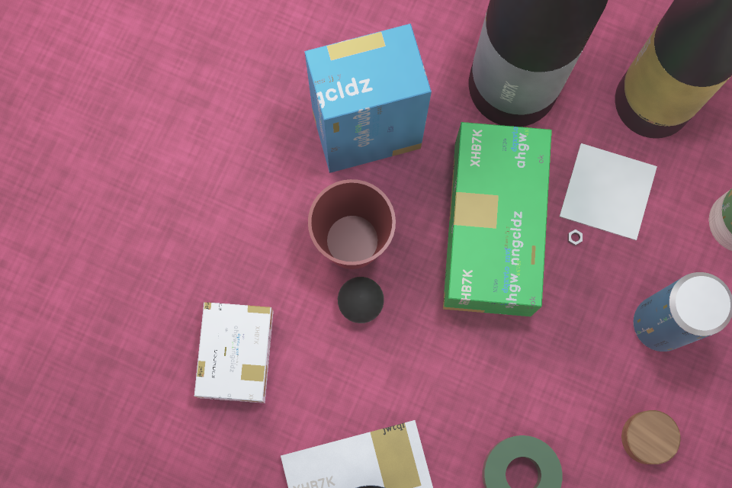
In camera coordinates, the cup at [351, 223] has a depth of one hundred seven centimetres.
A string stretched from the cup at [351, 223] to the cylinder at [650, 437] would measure thirty-four centimetres.
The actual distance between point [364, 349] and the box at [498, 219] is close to seventeen centimetres.
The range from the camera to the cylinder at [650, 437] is one hundred one centimetres.
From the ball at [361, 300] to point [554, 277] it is nineteen centimetres.
